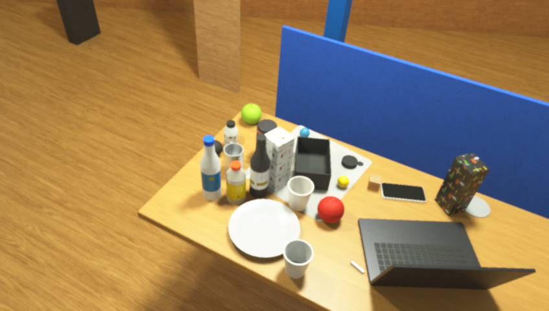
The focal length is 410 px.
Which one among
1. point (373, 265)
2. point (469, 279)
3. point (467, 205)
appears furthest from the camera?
point (467, 205)

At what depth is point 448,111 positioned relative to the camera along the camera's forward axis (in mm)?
1609

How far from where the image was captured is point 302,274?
1101 millimetres

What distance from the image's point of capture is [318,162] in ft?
4.75

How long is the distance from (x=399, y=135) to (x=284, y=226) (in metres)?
0.81

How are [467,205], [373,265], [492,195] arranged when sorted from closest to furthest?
[373,265], [467,205], [492,195]

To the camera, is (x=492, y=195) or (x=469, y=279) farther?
(x=492, y=195)

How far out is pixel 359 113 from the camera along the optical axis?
181.2 centimetres

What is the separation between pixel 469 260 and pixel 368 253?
29.0cm

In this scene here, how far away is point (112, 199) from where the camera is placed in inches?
95.70

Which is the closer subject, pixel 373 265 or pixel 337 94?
pixel 373 265

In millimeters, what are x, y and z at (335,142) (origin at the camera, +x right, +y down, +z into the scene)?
(227, -47, 1539)

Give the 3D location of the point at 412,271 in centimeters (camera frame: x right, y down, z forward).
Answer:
(32.0, 26.9, 95.5)

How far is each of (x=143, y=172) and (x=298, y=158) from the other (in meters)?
1.48

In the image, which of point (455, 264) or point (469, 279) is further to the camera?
point (455, 264)

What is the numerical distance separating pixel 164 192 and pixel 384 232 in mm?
696

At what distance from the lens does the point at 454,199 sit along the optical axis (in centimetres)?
126.6

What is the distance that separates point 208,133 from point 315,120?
1178 millimetres

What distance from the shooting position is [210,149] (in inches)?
46.05

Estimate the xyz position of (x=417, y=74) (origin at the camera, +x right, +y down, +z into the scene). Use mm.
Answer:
(552, -310, 1580)

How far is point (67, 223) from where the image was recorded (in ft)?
7.50

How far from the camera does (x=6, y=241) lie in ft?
7.13

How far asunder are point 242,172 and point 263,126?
21.0cm
